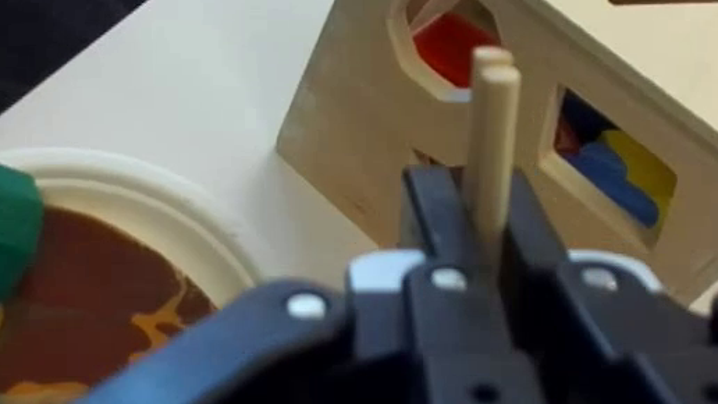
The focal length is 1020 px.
Give me the range from the camera to the surface at (x=496, y=358).
approximately 4.2 inches
How far away from the viewer does the surface at (x=599, y=297) sit?
approximately 5.0 inches
What is the depth separation between the surface at (x=512, y=304) and the surface at (x=132, y=64), the farther of the two?
approximately 9.9 inches
camera to the surface at (x=573, y=114) longer than camera to the surface at (x=657, y=119)? Yes or no?
yes
Please report the distance between the lens and the surface at (x=547, y=176).
approximately 12.6 inches
